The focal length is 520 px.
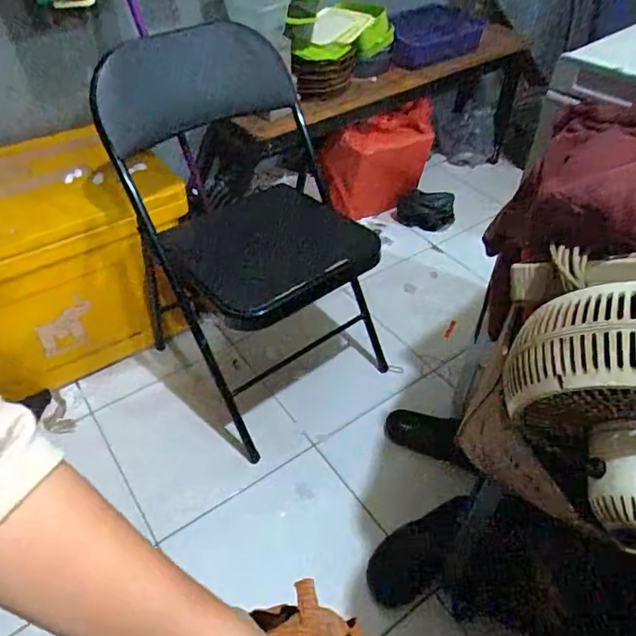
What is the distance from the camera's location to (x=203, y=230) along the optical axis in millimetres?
1247

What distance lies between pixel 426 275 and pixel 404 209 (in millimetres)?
341

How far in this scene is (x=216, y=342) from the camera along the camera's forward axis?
147.2 cm

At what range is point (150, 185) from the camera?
1.327 meters

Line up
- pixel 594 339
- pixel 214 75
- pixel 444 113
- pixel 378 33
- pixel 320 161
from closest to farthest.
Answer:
pixel 594 339
pixel 214 75
pixel 378 33
pixel 320 161
pixel 444 113

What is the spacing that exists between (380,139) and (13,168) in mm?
1068

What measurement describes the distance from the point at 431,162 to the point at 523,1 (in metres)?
0.705

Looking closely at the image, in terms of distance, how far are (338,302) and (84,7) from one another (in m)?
1.027

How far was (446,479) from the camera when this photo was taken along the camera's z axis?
118.5 centimetres

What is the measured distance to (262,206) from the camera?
1.264 metres

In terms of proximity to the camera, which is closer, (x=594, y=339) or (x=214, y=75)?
(x=594, y=339)

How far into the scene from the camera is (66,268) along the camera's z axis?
117.7cm

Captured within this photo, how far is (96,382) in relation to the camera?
4.538ft

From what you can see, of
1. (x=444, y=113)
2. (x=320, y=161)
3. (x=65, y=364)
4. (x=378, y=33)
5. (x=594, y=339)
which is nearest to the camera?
(x=594, y=339)

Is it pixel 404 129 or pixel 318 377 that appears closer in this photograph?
pixel 318 377

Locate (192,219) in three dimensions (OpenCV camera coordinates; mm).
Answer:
(-299, -234, 1238)

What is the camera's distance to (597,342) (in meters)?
0.430

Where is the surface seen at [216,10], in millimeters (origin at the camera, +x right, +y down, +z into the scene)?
(-276, -839, 1425)

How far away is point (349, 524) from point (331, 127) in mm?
1175

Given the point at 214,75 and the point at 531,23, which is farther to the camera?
the point at 531,23

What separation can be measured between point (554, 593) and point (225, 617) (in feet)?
2.961

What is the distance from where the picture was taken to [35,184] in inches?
48.68

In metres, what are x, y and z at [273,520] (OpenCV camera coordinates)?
(-0.098, 0.449, 1.159)
